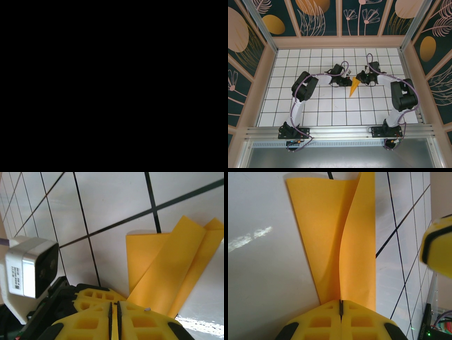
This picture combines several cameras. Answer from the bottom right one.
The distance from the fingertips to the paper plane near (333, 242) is 4.4 cm.
